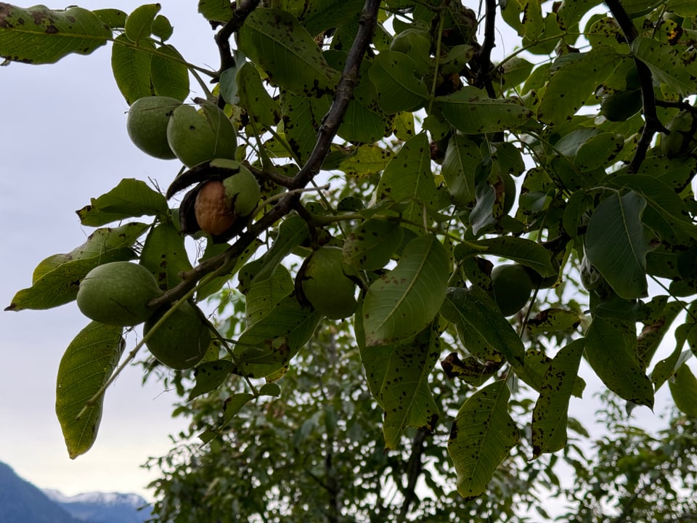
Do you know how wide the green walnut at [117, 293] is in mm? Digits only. 47
